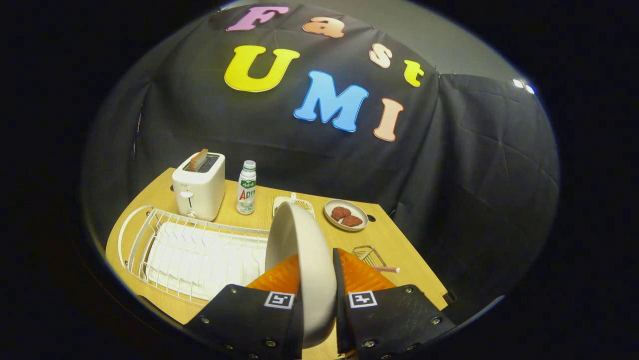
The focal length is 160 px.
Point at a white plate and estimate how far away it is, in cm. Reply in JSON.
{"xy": [333, 203], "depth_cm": 72.1}
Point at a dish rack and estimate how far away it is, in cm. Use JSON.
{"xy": [193, 255], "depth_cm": 27.0}
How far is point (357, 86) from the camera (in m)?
0.704
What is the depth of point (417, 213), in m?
0.951
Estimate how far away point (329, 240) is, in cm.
51.5
